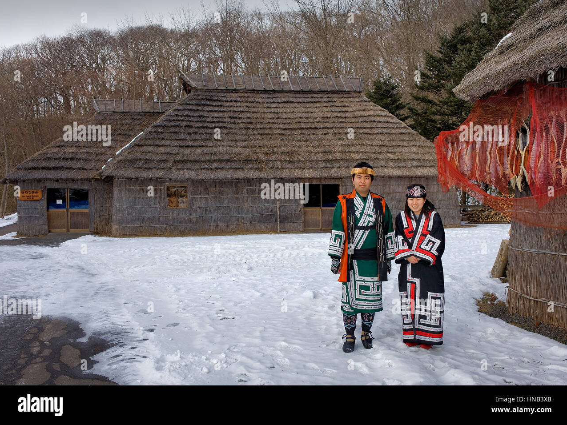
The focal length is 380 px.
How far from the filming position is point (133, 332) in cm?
407

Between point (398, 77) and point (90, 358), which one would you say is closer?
point (90, 358)

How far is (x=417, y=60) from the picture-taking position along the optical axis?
2252cm

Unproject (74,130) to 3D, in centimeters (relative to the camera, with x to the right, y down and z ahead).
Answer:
(-757, -298, 1377)

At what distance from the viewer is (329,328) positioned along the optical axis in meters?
4.19

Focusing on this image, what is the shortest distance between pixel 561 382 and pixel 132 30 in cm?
3187

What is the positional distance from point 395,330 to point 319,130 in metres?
10.6

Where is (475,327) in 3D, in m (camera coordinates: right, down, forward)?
(2.15, 1.29, 4.23)

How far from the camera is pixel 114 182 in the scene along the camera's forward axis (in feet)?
40.6

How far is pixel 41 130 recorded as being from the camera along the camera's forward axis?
23641 millimetres

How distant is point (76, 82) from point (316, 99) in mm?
18396

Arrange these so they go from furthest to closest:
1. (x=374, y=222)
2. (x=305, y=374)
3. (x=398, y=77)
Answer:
(x=398, y=77) → (x=374, y=222) → (x=305, y=374)

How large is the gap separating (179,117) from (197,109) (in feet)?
2.55

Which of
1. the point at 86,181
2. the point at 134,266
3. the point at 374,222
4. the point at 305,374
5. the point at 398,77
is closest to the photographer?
the point at 305,374

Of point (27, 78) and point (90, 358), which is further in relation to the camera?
point (27, 78)

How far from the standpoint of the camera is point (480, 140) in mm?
4820

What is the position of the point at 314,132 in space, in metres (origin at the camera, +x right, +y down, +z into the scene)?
(1.13, -2.88, 13.67)

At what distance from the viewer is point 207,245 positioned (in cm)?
995

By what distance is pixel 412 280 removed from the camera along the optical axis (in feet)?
11.7

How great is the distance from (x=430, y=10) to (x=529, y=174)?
76.7ft

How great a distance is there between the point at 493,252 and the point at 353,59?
18.1m

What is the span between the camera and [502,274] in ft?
20.0
